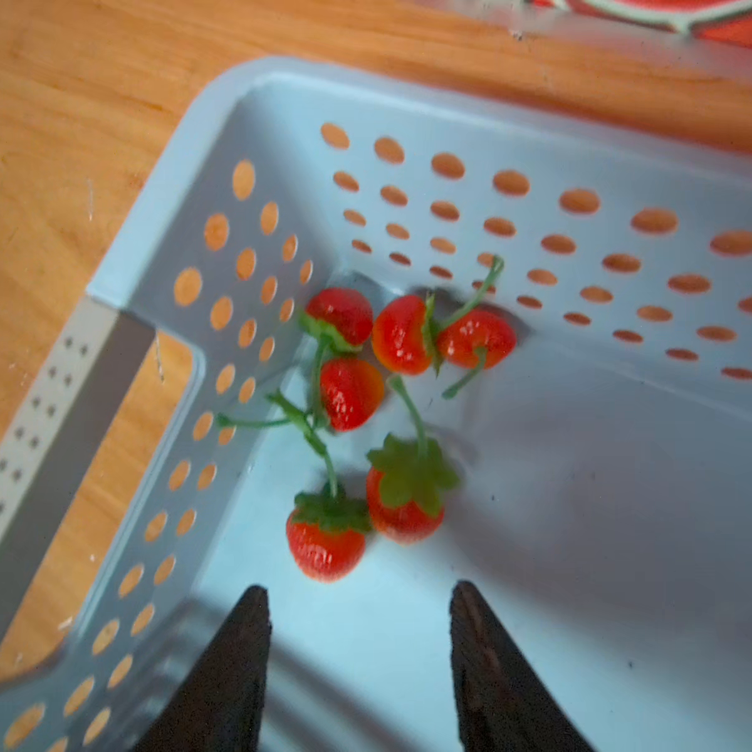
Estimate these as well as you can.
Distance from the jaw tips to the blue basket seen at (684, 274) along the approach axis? Approximately 3.8 cm.
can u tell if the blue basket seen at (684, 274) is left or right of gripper Right, that's it.
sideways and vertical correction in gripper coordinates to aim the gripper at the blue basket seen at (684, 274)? Move the gripper 7.6 cm right and 6.1 cm up.
